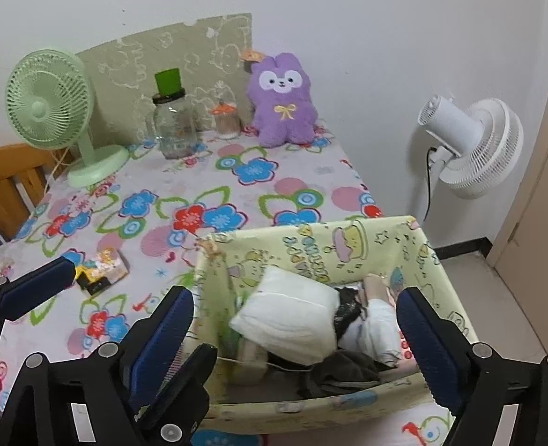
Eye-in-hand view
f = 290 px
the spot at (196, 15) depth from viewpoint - 51 centimeters.
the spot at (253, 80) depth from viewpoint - 57 centimeters.
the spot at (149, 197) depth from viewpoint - 48 centimeters.
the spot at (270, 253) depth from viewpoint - 26 centimeters.
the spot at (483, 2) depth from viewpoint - 46 centimeters.
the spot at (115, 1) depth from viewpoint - 44 centimeters.
